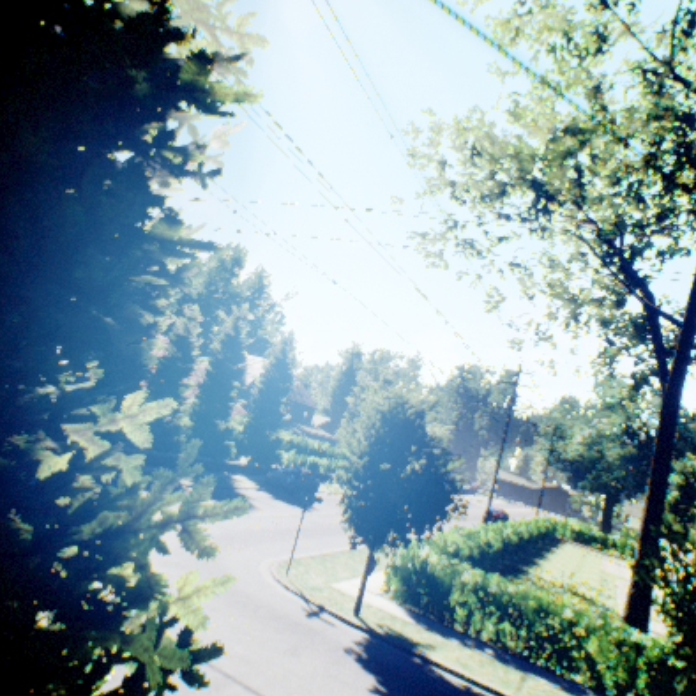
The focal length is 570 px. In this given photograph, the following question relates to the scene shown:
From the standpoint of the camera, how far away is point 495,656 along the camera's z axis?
15614 millimetres

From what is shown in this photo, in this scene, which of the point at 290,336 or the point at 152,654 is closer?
the point at 152,654

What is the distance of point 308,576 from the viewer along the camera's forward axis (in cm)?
1760

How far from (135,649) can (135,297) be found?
28.4 m

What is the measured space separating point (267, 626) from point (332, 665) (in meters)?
1.79

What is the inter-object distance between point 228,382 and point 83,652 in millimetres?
34111

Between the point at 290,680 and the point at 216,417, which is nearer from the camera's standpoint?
the point at 290,680

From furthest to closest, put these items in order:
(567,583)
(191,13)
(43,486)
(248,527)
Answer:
1. (567,583)
2. (248,527)
3. (191,13)
4. (43,486)

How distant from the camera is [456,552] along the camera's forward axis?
74.1ft

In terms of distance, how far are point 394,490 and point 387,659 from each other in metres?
3.82

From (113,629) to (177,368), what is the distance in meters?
30.8

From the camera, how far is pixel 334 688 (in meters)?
10.9

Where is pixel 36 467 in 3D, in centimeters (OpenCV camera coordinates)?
(-146, 55, 254)

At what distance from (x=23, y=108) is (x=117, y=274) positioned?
1.03 metres

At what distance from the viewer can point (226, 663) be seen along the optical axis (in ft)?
34.2

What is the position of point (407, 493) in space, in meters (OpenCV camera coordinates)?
(1.46, 3.79, 15.13)

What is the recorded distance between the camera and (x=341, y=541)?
25502mm

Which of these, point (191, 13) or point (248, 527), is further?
point (248, 527)

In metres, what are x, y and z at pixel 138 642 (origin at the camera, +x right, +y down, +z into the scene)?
(-0.84, 1.17, 2.23)

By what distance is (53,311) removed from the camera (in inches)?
107

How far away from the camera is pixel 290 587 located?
15.9 m

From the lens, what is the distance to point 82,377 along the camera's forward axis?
129 feet

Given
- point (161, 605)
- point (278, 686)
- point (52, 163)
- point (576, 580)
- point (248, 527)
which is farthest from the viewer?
point (576, 580)
